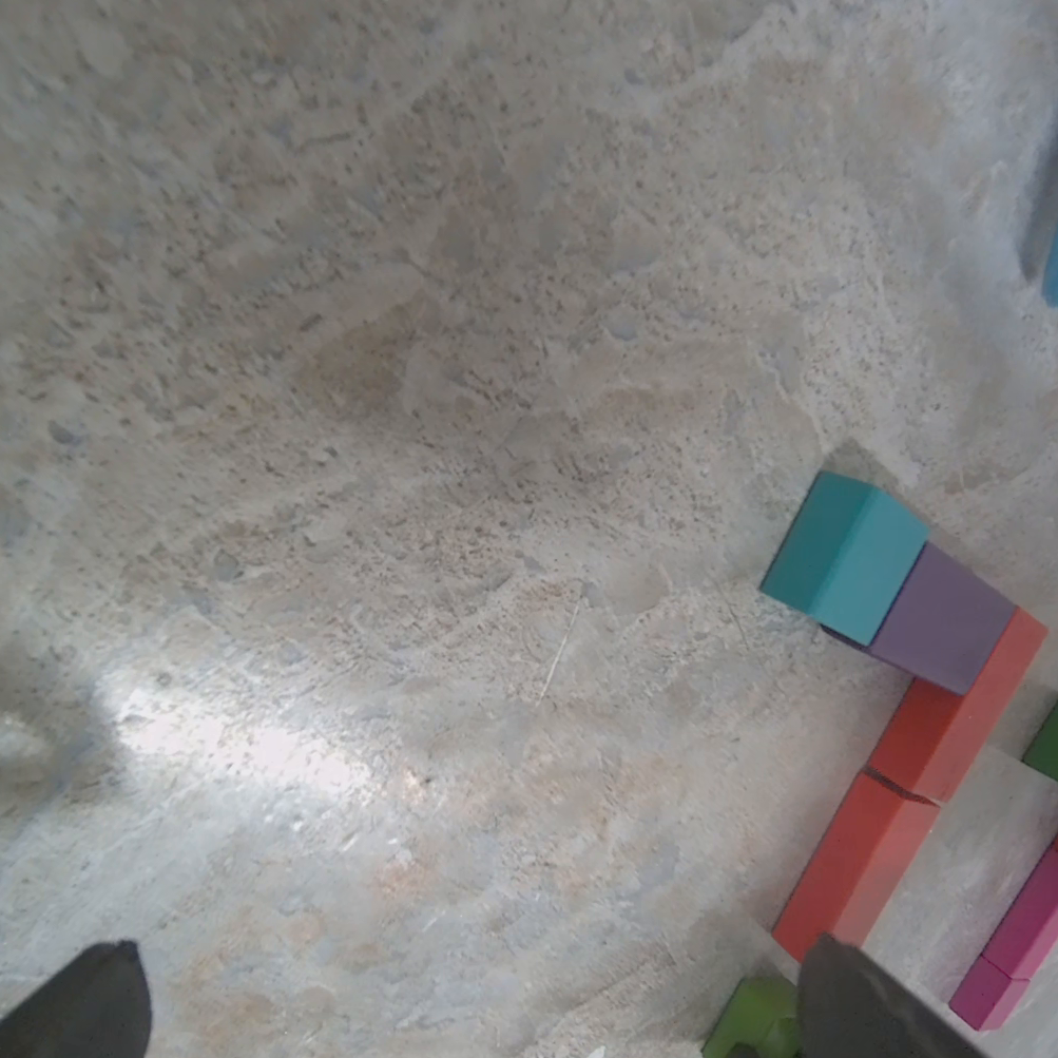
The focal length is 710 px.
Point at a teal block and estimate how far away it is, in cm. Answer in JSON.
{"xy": [847, 556], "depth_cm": 15.5}
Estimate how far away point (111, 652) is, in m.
0.103
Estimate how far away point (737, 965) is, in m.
0.227
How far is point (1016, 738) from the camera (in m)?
0.271
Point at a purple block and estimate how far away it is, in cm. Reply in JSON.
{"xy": [942, 619], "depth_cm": 18.3}
